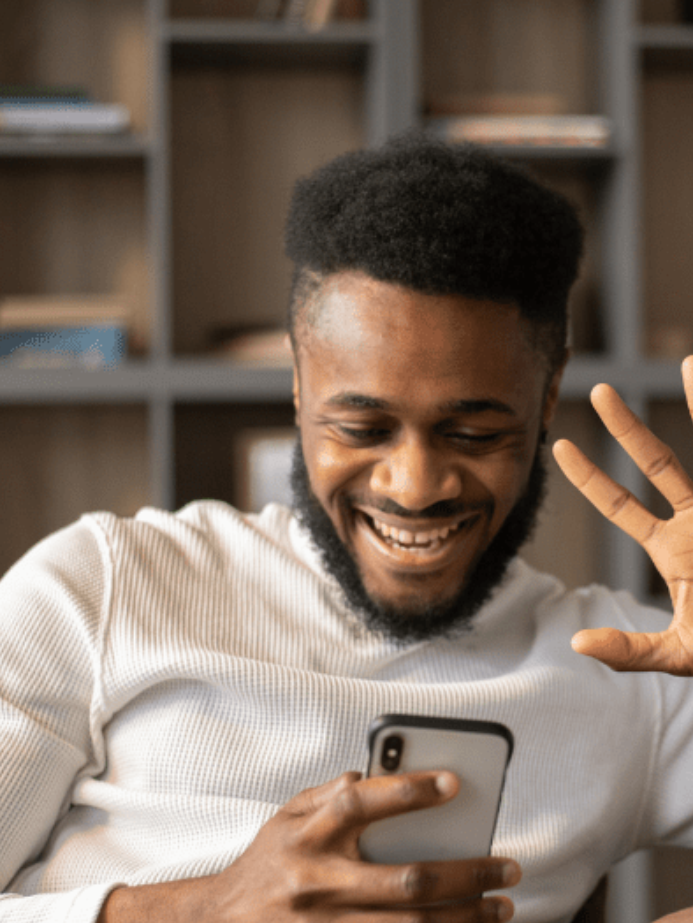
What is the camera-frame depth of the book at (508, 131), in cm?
260.7
